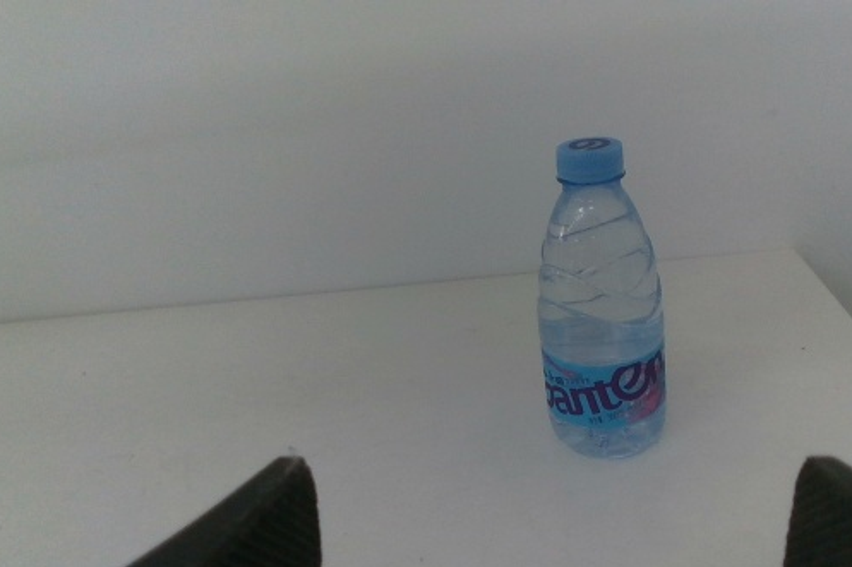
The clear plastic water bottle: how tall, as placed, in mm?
Roughly 164mm
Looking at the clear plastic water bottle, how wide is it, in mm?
Roughly 58mm
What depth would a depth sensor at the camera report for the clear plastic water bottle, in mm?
Roughly 373mm
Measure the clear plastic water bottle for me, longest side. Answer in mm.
Roughly 162mm
